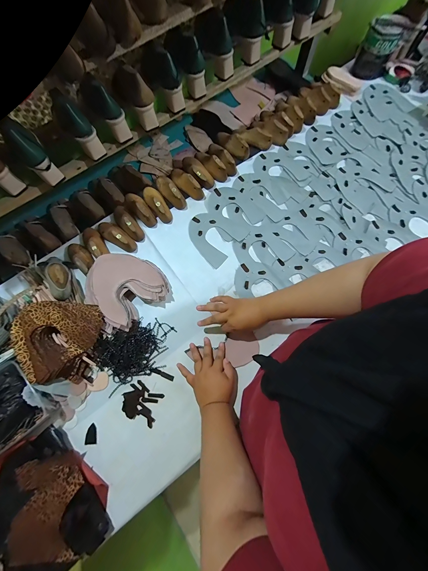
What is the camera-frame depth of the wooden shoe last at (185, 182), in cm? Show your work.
Edge pixels: (173, 169), (202, 199)
True span parallel to the image plane ≈ 13.0 cm
Apparent span = √((202 − 173)² + (199 − 169)²) = 42 px
Focal length ≈ 220 px
Depth = focal length × true span ÷ apparent span = 220 × 13.0 ÷ 42 = 68.1 cm
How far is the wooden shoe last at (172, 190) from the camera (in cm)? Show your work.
Edge pixels: (158, 176), (183, 209)
True span parallel to the image plane ≈ 12.8 cm
Apparent span = √((183 − 158)² + (209 − 176)²) = 41 px
Depth = focal length × true span ÷ apparent span = 220 × 12.8 ÷ 41 = 68.7 cm
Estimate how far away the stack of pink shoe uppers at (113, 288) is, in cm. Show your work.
Edge pixels: (85, 292), (171, 292)
True span parallel to the image plane ≈ 23.3 cm
Apparent span = 171 − 85 = 86 px
Depth = focal length × true span ÷ apparent span = 220 × 23.3 ÷ 86 = 59.6 cm
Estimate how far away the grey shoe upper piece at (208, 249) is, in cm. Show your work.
Edge pixels: (211, 215), (211, 267)
True span parallel to the image plane ≈ 15.6 cm
Apparent span = 267 − 215 = 52 px
Depth = focal length × true span ÷ apparent span = 220 × 15.6 ÷ 52 = 66.0 cm
